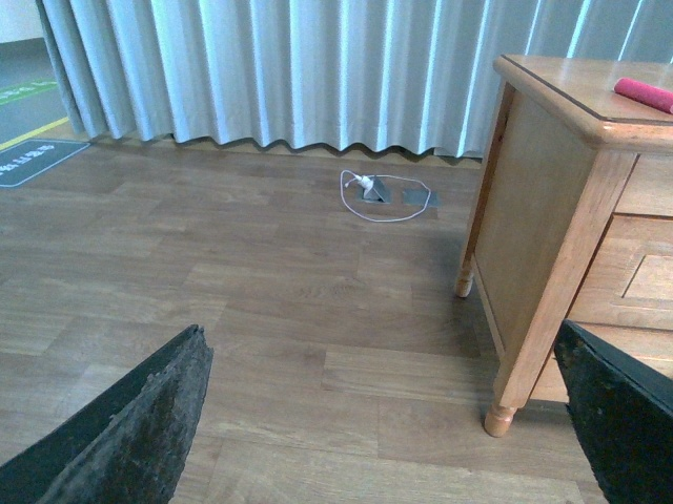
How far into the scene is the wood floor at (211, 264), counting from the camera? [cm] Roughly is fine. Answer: Somewhere near 107 cm.
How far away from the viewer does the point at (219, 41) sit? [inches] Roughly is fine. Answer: The depth is 61 in.
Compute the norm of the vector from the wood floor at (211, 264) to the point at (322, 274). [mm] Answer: 285 mm
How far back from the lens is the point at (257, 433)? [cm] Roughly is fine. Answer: The depth is 68 cm.
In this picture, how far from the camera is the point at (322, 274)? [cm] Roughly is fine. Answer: The camera is 105 cm from the point at (322, 274).
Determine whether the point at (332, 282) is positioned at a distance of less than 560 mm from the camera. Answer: no
